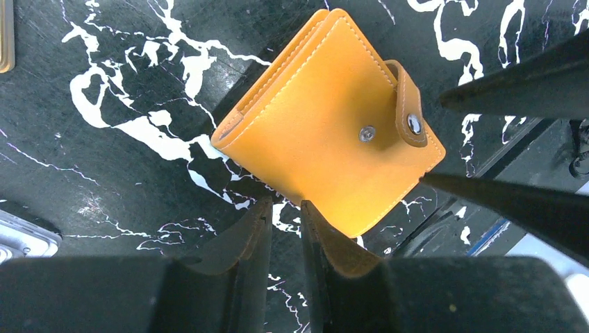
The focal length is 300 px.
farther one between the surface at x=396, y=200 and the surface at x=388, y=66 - The surface at x=396, y=200.
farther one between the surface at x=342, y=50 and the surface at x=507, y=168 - The surface at x=507, y=168.
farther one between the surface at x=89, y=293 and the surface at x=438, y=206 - The surface at x=438, y=206.
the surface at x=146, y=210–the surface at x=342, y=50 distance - 11 centimetres.
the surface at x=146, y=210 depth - 14 centimetres.
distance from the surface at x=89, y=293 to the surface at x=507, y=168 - 30 centimetres.
